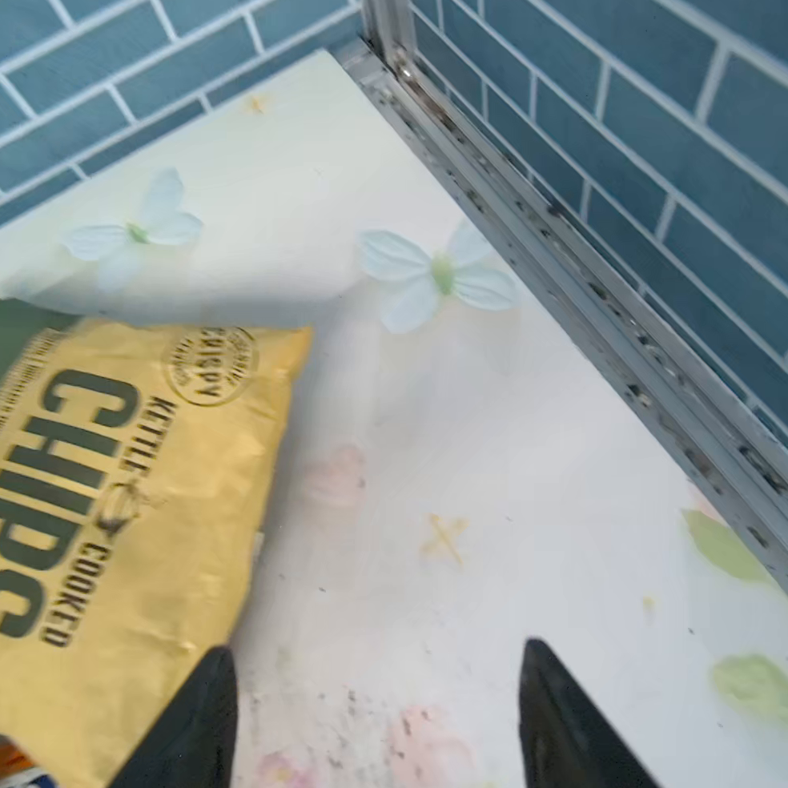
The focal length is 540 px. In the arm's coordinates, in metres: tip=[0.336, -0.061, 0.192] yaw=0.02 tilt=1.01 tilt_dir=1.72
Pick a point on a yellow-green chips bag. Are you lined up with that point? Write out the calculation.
Yellow-green chips bag: pixel (26, 541)
Spot straight below the gripper: (447, 690)
Offset right in the picture ≈ -0.174 m
Offset up in the picture ≈ 0.054 m
Picture right, in the arm's axes = (cos(yaw), sin(yaw)) = (cos(0.02), sin(0.02)) = (1.000, 0.020)
Picture up, in the arm's axes = (-sin(yaw), cos(yaw)) = (-0.020, 1.000)
Move = offset right · picture right + offset up · picture up = -0.174 · (1.000, 0.020) + 0.054 · (-0.020, 1.000) = (-0.175, 0.051) m
Goal = tip + move = (0.336, -0.061) + (-0.175, 0.051) = (0.161, -0.010) m
Distance to move = √((-0.175)² + 0.051²) = 0.182 m
Lined up (within 0.02 m)? 0.182 ≥ 0.02, so no
